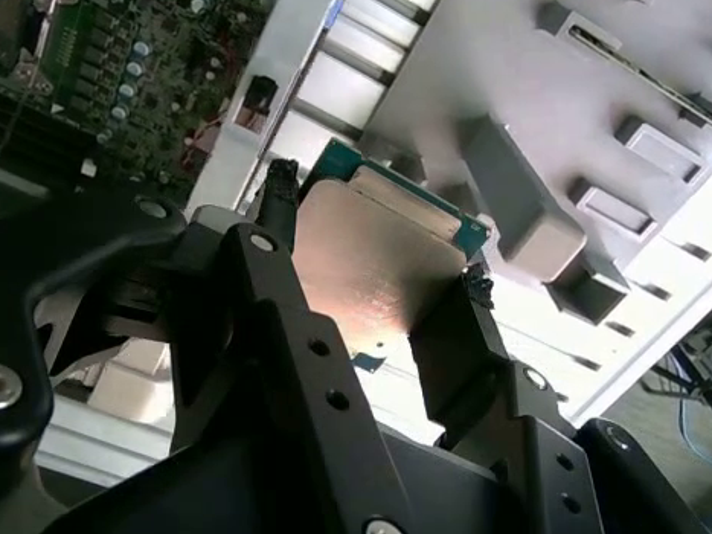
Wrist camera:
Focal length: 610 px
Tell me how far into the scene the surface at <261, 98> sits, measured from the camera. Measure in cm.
I'd estimate 21.0 cm.
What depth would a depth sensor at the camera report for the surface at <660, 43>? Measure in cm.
36.8 cm.
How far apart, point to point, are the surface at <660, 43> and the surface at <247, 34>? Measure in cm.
My estimate is 24.1 cm.
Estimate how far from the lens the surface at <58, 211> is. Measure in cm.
Approximately 9.1 cm.
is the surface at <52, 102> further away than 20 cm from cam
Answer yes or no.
Yes.
